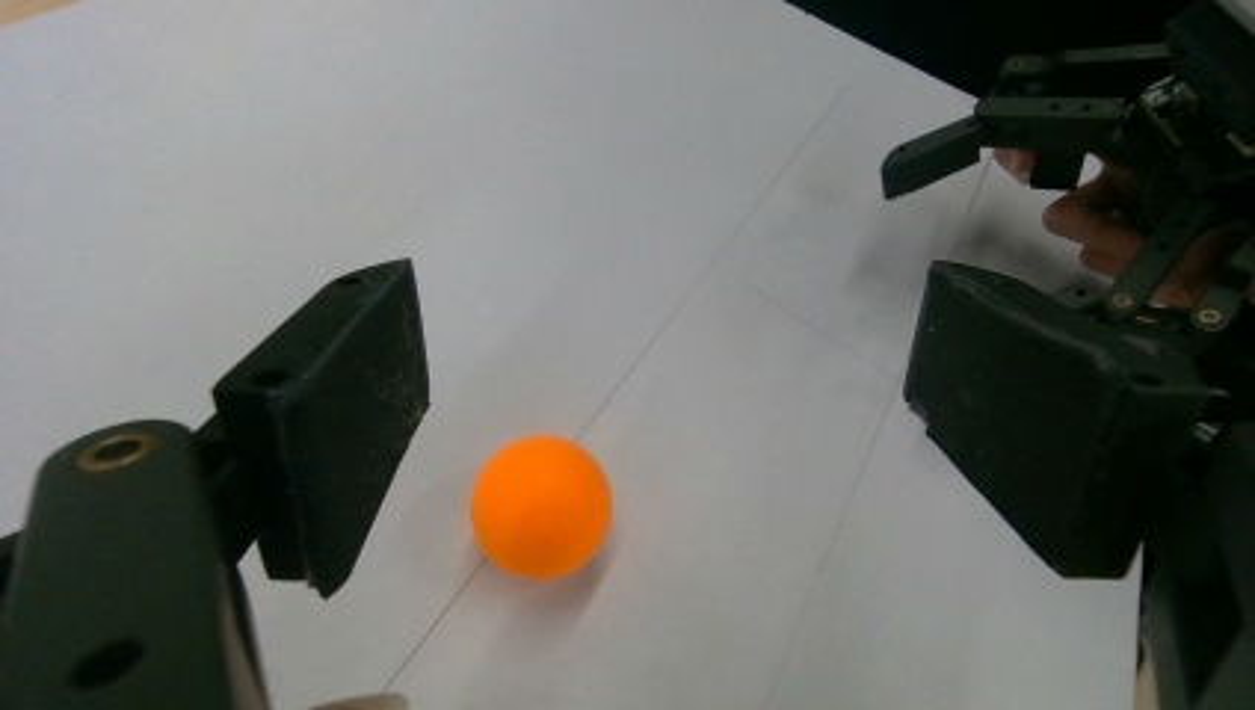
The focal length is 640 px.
Question: With the gripper opened to 20mm, will the orange ball fit between the fingers?
Answer: no

Question: depth of the orange ball
Report lengths in millimetres. Roughly is fine. Tell me briefly.
Answer: 167mm.

